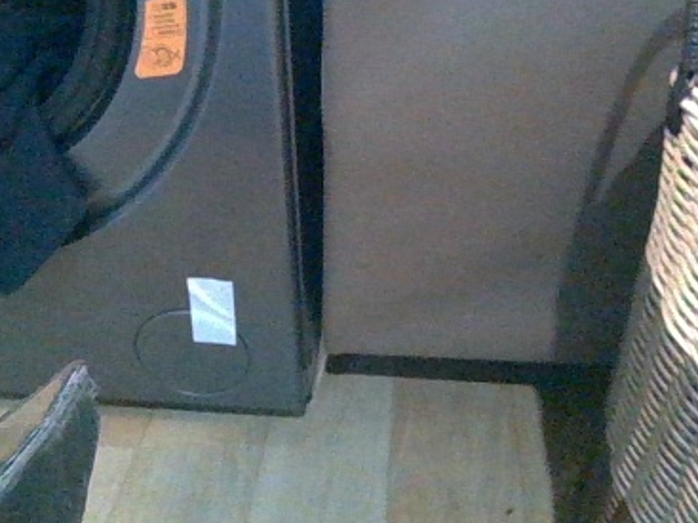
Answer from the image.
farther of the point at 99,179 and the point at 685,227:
the point at 99,179
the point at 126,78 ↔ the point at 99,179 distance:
9 cm
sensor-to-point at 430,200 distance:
62 cm
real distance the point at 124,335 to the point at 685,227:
49 cm
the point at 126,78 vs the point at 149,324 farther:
the point at 149,324
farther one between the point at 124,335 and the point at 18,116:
the point at 124,335
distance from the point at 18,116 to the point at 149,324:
21 cm
